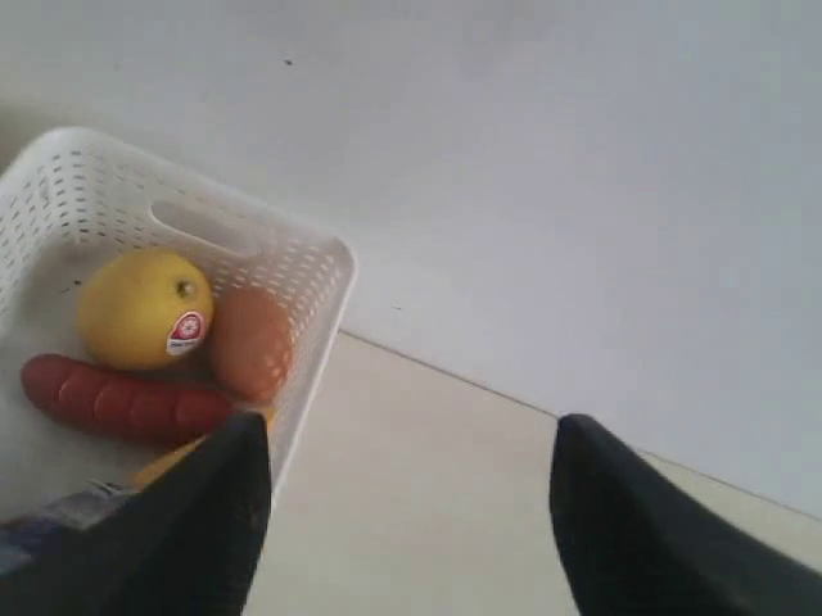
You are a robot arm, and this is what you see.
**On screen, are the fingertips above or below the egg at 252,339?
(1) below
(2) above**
1

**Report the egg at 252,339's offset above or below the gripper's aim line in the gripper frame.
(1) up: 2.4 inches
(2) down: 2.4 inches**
2

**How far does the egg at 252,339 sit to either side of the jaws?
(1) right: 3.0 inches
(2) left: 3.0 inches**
2

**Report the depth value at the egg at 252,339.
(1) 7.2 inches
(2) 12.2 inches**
2

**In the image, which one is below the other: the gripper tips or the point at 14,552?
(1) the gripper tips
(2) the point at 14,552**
2

